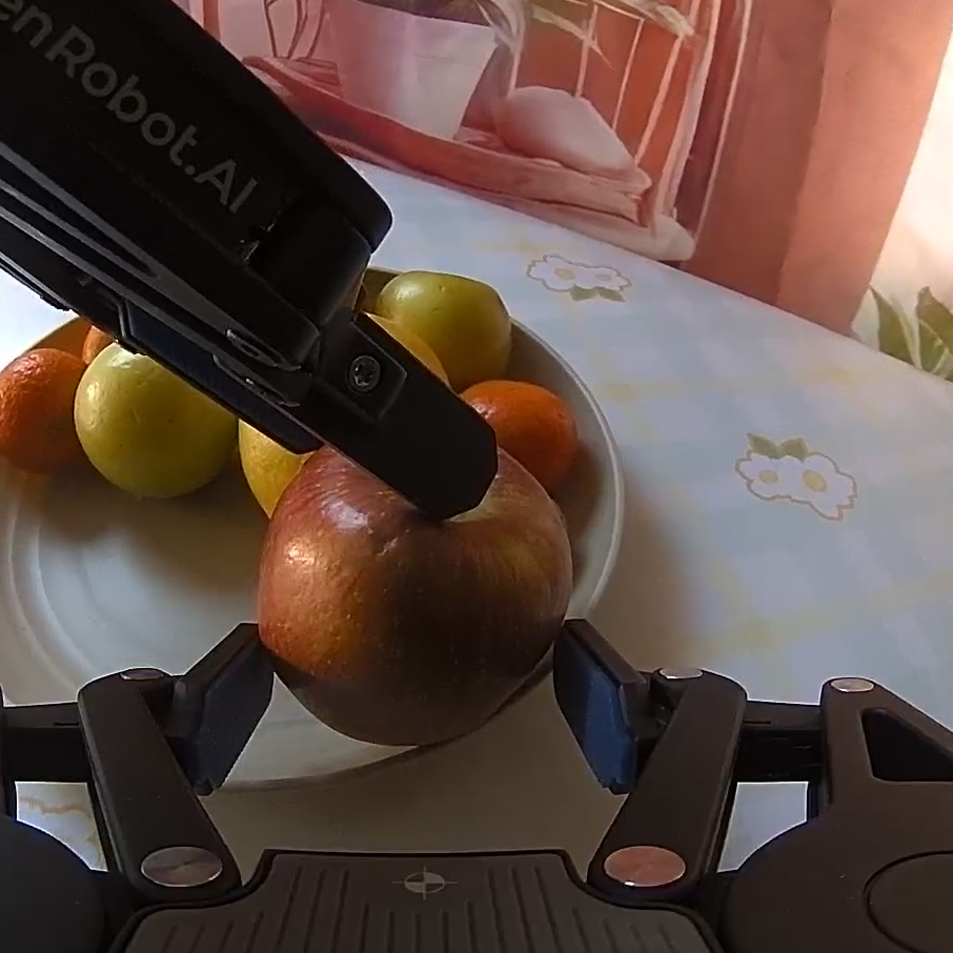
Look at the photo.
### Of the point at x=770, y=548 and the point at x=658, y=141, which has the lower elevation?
point at x=770, y=548

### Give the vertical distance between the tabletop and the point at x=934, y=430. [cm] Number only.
0.0

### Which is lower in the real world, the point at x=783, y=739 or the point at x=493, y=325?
point at x=493, y=325

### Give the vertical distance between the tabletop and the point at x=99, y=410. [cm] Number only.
4.1

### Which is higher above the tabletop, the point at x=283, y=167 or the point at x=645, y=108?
point at x=283, y=167

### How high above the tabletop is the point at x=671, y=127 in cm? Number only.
3.3

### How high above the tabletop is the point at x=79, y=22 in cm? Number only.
16.1

